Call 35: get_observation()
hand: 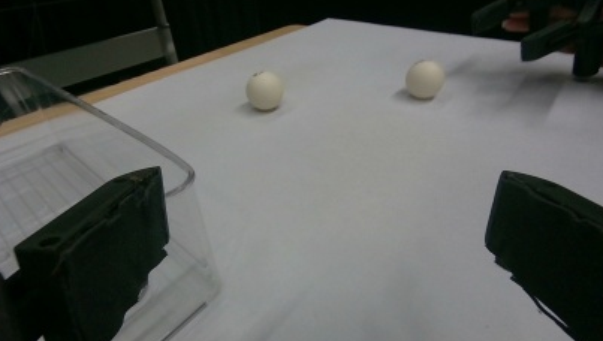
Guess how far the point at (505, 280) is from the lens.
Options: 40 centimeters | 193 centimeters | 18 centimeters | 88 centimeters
18 centimeters
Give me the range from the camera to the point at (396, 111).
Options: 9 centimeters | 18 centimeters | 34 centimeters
34 centimeters
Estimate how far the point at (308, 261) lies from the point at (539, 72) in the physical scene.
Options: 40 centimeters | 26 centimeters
40 centimeters
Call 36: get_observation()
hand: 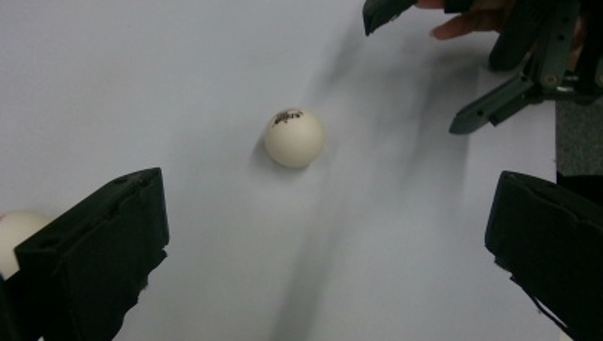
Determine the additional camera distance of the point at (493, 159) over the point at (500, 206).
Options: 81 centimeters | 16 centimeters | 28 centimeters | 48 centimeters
16 centimeters
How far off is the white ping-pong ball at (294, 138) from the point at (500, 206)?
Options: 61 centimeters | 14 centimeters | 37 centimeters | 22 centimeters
14 centimeters
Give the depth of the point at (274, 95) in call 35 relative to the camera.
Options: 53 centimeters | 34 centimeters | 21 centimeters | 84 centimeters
34 centimeters
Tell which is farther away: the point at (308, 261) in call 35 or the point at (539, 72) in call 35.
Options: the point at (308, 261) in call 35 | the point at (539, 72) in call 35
the point at (539, 72) in call 35
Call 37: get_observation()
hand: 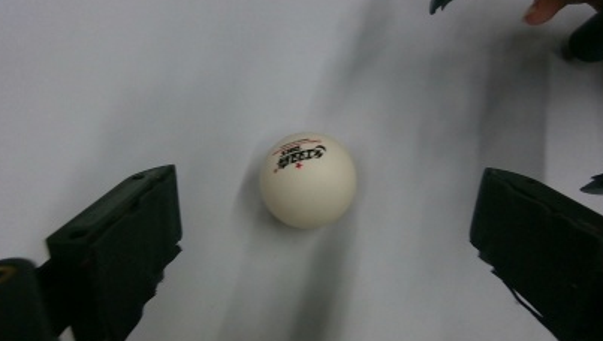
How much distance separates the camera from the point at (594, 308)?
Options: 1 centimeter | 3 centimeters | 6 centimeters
6 centimeters
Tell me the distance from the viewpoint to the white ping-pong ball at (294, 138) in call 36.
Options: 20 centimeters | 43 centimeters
20 centimeters
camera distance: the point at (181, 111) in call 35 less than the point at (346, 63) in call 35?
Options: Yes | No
Yes
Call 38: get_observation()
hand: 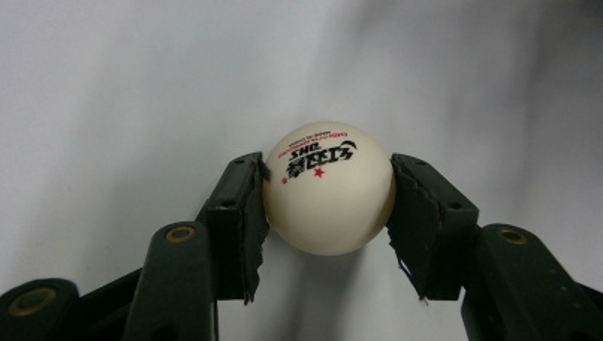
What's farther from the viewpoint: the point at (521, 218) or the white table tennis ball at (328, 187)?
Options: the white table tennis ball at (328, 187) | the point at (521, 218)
the point at (521, 218)
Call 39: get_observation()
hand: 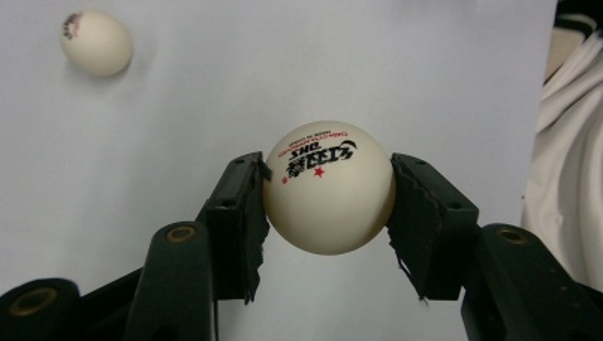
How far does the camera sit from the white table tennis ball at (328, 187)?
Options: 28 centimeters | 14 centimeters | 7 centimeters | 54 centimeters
7 centimeters
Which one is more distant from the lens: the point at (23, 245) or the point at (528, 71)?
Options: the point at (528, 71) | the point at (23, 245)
the point at (528, 71)
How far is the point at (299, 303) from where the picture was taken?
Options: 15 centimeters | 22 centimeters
22 centimeters
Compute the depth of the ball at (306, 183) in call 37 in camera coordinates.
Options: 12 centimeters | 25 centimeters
12 centimeters
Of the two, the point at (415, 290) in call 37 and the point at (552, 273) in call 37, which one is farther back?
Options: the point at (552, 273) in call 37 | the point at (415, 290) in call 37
the point at (415, 290) in call 37
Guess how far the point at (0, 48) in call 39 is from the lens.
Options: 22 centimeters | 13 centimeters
22 centimeters
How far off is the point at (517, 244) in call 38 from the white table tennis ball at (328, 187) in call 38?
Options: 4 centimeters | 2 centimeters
4 centimeters
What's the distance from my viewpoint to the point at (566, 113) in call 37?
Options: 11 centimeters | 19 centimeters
19 centimeters
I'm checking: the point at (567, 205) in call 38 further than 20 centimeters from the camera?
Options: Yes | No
No
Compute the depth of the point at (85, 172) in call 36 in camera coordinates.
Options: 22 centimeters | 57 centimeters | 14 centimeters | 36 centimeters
22 centimeters
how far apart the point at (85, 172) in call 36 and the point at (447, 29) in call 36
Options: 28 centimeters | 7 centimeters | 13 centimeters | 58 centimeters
28 centimeters
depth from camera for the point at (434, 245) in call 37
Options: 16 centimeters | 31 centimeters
16 centimeters
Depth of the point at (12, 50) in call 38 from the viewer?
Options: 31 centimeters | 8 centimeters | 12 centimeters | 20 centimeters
12 centimeters
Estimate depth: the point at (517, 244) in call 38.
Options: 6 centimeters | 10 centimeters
6 centimeters
